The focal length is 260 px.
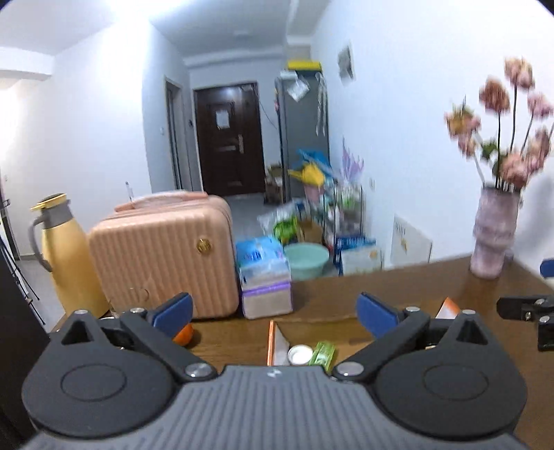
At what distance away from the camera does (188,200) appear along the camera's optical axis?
497 millimetres

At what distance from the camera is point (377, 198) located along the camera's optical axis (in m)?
1.812

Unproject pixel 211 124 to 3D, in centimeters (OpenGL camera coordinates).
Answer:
(-120.8, 194.8, -432.5)

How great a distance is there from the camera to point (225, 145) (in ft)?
14.698

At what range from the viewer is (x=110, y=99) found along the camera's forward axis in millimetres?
2074

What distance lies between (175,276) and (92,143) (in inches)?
108.02

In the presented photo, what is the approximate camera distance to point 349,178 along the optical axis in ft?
7.767

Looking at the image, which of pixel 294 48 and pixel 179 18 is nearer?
pixel 179 18

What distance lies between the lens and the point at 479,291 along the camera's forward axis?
19.61 inches

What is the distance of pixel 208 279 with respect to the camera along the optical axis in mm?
476

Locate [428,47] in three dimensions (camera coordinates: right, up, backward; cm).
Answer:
(72.1, 87.6, -84.3)

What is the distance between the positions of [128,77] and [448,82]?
2775mm

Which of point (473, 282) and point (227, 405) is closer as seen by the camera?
point (227, 405)

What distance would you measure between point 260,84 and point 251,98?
30.2 cm

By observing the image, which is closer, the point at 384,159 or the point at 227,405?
the point at 227,405

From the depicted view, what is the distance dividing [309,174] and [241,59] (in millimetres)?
2901

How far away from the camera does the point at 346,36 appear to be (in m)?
1.746
